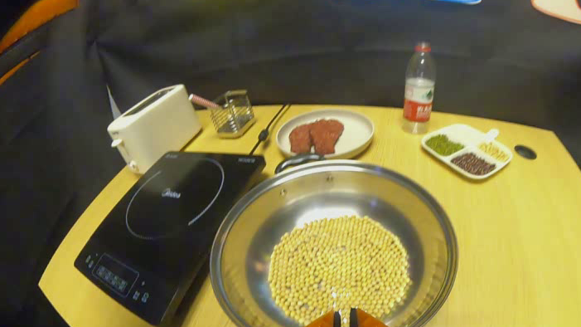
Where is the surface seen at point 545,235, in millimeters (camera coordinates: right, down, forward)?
(373, 103, 243)

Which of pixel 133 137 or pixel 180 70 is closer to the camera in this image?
pixel 133 137

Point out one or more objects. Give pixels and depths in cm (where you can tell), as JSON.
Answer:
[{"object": "small wire basket", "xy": [232, 111]}, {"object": "white toaster", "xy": [152, 128], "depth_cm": 56.6}, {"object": "water bottle", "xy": [419, 87]}, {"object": "divided dish", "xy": [467, 150], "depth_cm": 43.7}, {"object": "steel pot", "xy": [335, 248], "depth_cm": 31.1}, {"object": "black induction cooktop", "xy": [173, 223], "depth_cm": 36.1}]

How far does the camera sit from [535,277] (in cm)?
20.0

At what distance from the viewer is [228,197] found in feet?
1.291

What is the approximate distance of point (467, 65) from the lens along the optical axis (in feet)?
1.664

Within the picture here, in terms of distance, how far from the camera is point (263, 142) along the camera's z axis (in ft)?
2.074

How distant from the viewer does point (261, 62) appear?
0.713 meters

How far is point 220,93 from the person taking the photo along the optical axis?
802 millimetres

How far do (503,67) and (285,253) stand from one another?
0.672 metres

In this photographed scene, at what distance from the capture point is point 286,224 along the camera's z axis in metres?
0.350

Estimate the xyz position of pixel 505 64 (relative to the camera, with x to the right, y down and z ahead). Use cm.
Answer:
(49.1, -30.9, 45.0)

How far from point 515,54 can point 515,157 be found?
30.6 centimetres

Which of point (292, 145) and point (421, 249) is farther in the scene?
point (292, 145)

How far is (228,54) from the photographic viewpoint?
27.96 inches

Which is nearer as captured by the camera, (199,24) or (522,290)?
(522,290)

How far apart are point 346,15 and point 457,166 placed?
48.3 cm

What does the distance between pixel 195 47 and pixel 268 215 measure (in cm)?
66.4
